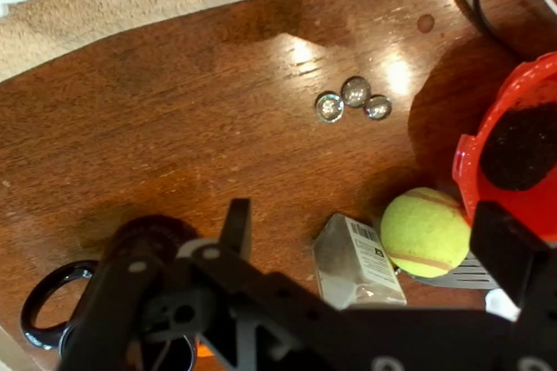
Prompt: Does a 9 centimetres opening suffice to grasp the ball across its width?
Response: yes

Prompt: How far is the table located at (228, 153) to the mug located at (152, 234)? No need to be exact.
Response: They're about 8 centimetres apart.

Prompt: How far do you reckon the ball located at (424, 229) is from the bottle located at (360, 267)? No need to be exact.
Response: About 5 centimetres apart.

